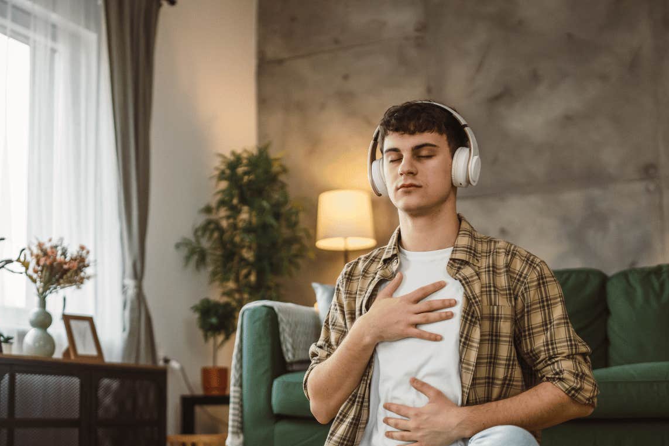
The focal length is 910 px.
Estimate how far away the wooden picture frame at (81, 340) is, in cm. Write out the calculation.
Endpoints: (83, 315), (83, 360)
Real span ≈ 18.8 cm
Span in the image = 360 − 315 = 45 px
Distance = focal length × real span ÷ span in the image = 910 × 18.8 ÷ 45 = 380.2 cm
